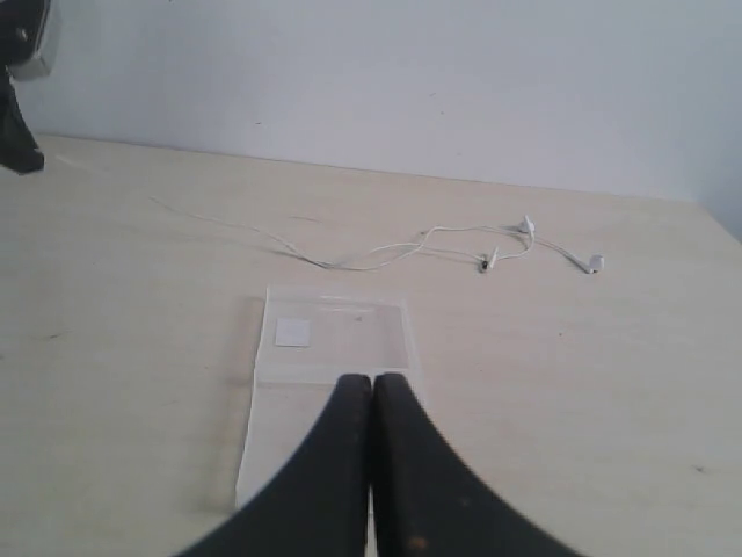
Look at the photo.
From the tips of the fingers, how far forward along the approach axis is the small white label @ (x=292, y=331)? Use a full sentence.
Only counting the approach direction, the small white label @ (x=292, y=331) is forward of the fingertip plane by 284mm.
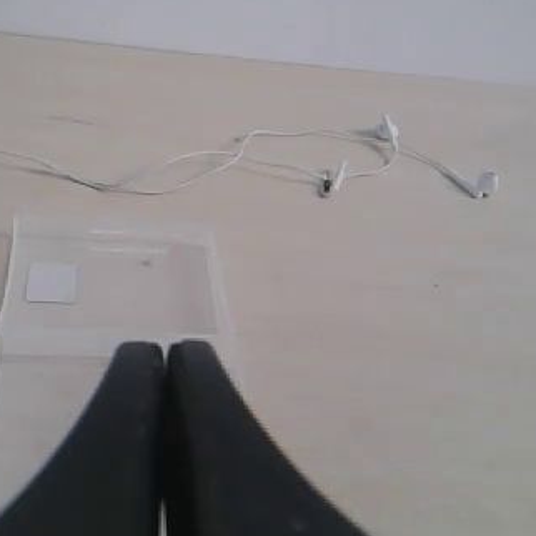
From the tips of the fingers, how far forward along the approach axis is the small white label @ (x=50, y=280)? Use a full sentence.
Only counting the approach direction, the small white label @ (x=50, y=280) is forward of the fingertip plane by 284mm.
